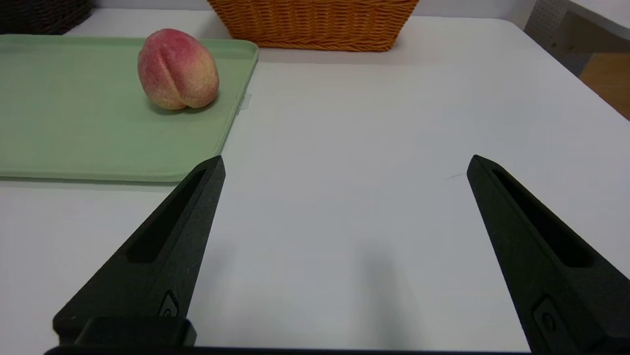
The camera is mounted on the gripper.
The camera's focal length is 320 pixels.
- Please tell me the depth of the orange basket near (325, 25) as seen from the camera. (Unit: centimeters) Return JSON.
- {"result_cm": 41.2}
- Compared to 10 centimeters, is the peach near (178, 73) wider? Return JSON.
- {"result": false}
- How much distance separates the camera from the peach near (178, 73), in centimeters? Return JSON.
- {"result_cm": 28.5}
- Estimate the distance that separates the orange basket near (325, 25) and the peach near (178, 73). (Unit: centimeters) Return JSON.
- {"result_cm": 21.3}
